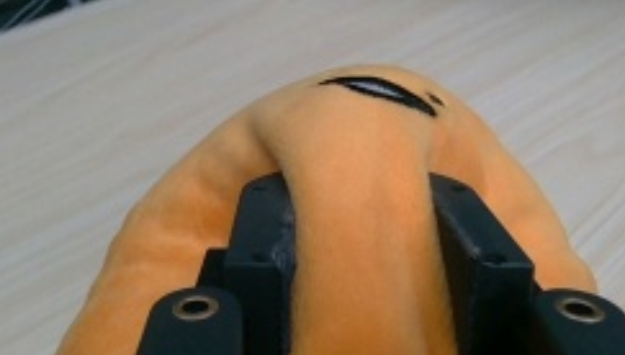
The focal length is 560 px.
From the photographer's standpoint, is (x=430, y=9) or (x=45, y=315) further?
(x=430, y=9)

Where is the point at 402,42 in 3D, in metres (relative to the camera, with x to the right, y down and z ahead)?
(0.058, -0.087, 0.360)

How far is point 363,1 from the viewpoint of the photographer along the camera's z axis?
40.5 centimetres

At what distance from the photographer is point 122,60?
369mm

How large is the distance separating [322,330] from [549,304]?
32mm

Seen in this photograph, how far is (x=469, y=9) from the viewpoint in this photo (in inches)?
15.17

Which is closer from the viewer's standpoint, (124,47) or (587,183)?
(587,183)

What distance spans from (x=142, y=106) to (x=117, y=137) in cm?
2.9

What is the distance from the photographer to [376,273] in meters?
0.087

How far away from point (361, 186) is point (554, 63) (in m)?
0.280

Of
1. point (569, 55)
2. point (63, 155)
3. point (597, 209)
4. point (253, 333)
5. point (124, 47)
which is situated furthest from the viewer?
point (124, 47)

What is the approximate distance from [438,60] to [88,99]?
0.214m

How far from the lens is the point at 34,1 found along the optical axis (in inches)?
78.56

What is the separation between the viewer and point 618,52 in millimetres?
334

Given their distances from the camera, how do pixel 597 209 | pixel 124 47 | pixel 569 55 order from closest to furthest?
pixel 597 209
pixel 569 55
pixel 124 47

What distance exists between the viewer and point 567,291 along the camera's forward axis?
0.253 feet

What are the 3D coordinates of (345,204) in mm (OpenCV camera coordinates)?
(6, 4, 93)

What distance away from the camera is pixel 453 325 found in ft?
0.283

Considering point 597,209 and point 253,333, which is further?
point 597,209

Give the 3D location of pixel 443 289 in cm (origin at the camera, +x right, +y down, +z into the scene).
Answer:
(2.1, 1.8, 8.9)

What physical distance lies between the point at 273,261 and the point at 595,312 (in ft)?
0.142

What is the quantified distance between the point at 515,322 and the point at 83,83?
1.087 feet

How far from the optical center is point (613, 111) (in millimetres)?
295
